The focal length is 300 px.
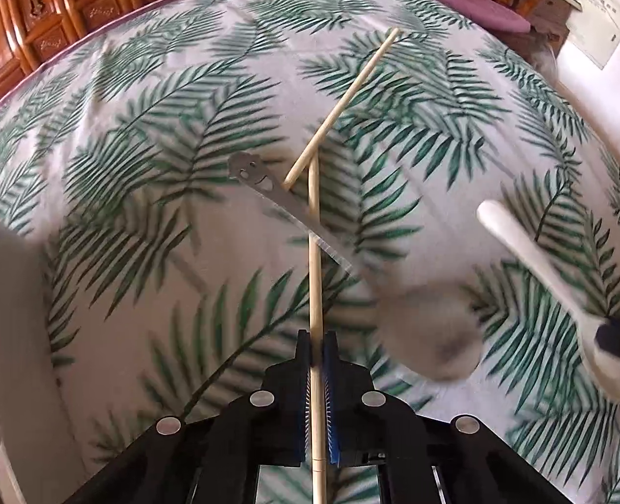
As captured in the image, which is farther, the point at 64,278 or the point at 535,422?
the point at 64,278

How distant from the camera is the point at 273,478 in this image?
4.08 inches

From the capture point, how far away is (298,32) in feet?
0.80

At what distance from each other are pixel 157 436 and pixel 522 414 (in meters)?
0.16

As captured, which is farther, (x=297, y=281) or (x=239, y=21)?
(x=239, y=21)

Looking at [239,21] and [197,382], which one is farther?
[239,21]

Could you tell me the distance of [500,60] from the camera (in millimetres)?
243

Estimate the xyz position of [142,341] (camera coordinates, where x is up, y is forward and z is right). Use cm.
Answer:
(-4.3, 12.8, -8.4)

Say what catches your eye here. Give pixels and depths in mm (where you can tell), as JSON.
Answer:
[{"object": "grey organiser box", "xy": [8, 303]}, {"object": "pale wooden chopstick", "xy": [316, 285], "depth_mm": 136}, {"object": "metal spoon", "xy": [282, 202], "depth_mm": 149}]

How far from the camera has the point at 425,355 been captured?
4.93 inches

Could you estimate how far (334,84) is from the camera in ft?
0.66

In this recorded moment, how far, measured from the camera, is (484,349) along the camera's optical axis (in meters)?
0.12

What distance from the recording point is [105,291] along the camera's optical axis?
0.454 feet

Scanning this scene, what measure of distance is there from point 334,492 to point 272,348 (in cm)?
7.3

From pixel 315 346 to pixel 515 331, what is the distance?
10.6 cm

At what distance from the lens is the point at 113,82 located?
226 millimetres

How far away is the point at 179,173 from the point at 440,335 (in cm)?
17.1

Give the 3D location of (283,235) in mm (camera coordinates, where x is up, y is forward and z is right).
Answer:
(8, 151, -13)
